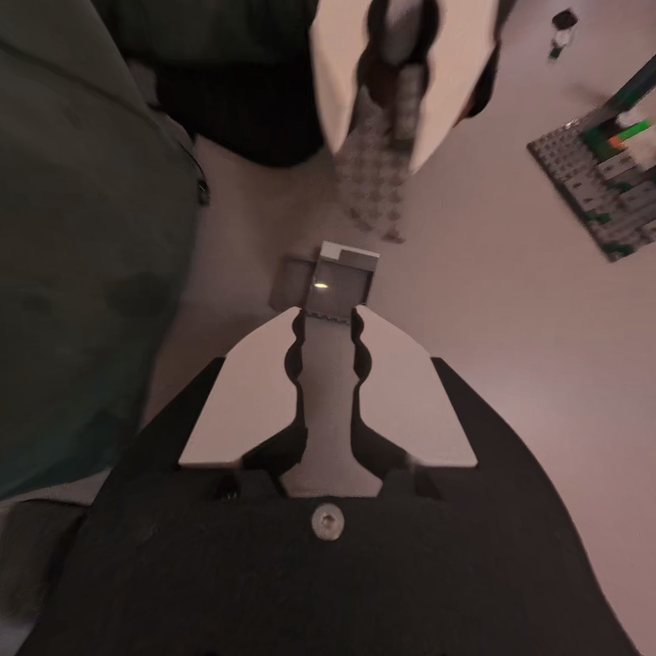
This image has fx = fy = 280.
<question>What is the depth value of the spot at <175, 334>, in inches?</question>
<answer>9.5 inches or so.</answer>
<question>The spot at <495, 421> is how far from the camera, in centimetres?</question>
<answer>Estimated at 7.2 centimetres.</answer>
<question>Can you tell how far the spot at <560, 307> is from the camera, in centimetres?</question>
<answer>It's about 23.2 centimetres away.</answer>
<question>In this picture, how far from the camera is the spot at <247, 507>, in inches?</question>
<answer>2.0 inches.</answer>
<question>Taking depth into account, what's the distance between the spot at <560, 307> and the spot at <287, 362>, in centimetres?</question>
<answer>It comes to 25.3 centimetres.</answer>
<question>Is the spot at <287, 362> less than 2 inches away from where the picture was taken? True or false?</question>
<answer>false</answer>
